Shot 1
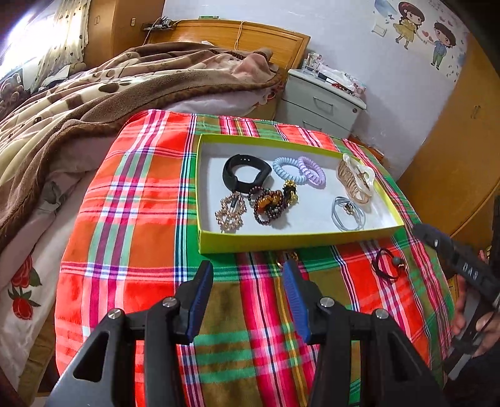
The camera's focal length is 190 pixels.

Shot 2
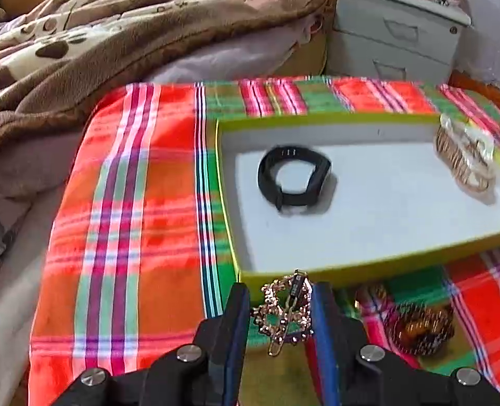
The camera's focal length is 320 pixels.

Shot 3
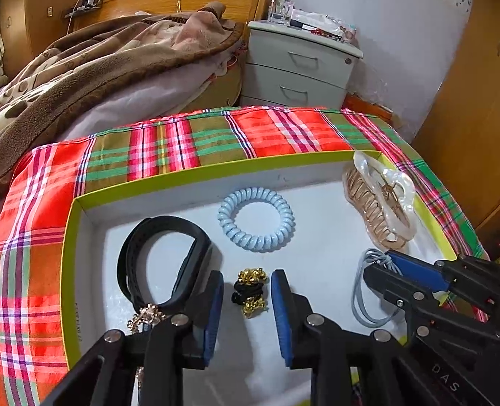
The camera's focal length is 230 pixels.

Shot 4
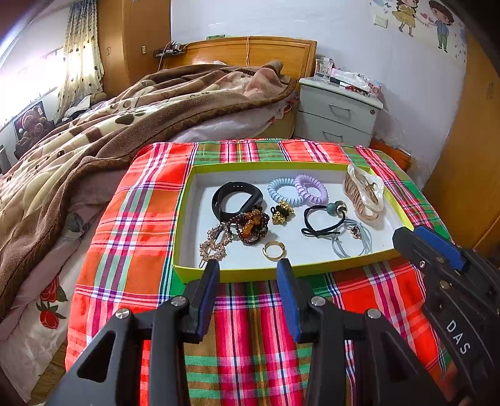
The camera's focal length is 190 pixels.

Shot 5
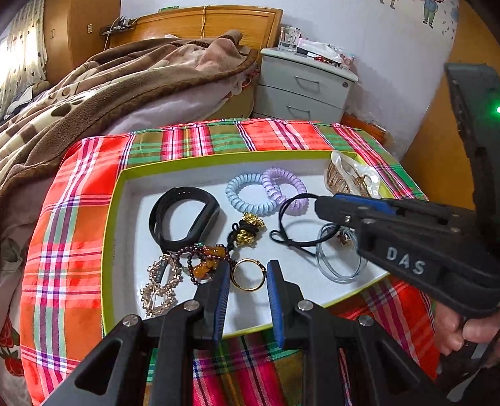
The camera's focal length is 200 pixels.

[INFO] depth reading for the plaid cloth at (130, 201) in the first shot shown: 173 millimeters
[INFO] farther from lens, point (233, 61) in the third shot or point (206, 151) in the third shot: point (233, 61) in the third shot
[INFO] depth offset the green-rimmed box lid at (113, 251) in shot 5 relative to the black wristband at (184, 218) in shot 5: -51 millimeters
